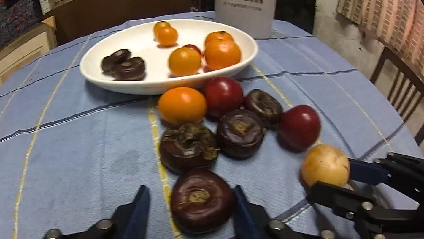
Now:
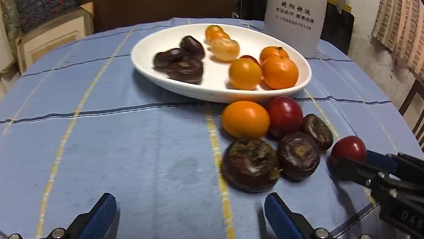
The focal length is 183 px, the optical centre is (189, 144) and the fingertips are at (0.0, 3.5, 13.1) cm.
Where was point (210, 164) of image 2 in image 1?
[150, 154]
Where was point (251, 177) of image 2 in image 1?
[183, 160]
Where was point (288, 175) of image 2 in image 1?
[230, 154]
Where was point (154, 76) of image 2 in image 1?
[98, 80]
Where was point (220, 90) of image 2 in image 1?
[159, 81]
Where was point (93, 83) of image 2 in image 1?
[51, 96]
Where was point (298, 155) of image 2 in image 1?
[239, 132]
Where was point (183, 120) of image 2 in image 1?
[126, 117]
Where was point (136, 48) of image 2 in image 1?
[84, 58]
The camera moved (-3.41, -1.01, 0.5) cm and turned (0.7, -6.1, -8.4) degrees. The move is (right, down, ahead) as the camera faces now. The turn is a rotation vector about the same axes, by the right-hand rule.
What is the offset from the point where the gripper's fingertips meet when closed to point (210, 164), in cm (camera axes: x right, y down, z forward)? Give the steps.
Same point in image 1: (150, 154)
Lens distortion: small
Without the rotation = (150, 154) rotated by (-0.7, 6.1, 8.4) degrees = (169, 152)
Parallax in x = 169 - 210 = -41 px
Pixels from centre = 169 - 189 = -20 px
Depth = (focal length · move right - pixels from centre · move ahead) / parallax = (183 · (-3.41) - (-20) · 0.5) / (-41) = (-624.03 - (-10)) / (-41) = -614.03 / (-41) = 15.0 cm
Right of the camera = (x - centre x) · depth / focal length = (210 - 189) · 15.0 / 183 = 1.7 cm
Down from the camera = (y - centre y) · depth / focal length = (164 - 144) · 15.0 / 183 = 1.6 cm
Offset = (right, down, depth) - fingertips = (1.7, 1.6, 15.0) - (0.0, 3.5, 13.1) = (1.7, -1.9, 1.9) cm
Is that point where the fingertips would close? no
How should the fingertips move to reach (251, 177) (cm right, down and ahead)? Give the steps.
Same point in image 1: (183, 160)
Lens distortion: small
Without the rotation = (183, 160) rotated by (-0.7, 6.1, 8.4) degrees = (200, 163)
Parallax in x = 200 - 251 = -51 px
Pixels from centre = 200 - 189 = 11 px
Depth = (focal length · move right - pixels from centre · move ahead) / parallax = (183 · (-3.41) - 11 · 0.5) / (-51) = (-624.03 - 5.5) / (-51) = -629.53 / (-51) = 12.3 cm
Right of the camera ≈ 4.4 cm
Down from the camera ≈ 2.3 cm
Offset = (right, down, depth) - fingertips = (4.4, 2.3, 12.3) - (0.0, 3.5, 13.1) = (4.4, -1.2, -0.8) cm
Is that point where the fingertips would close? maybe
